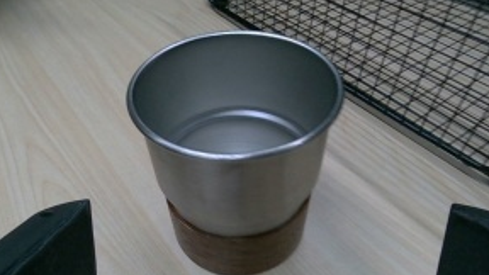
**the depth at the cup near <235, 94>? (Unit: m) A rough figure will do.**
Depth: 0.18 metres.

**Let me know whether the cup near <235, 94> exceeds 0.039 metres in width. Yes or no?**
Yes.

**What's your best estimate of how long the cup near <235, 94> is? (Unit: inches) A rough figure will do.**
I'd put the cup near <235, 94> at 4 inches.

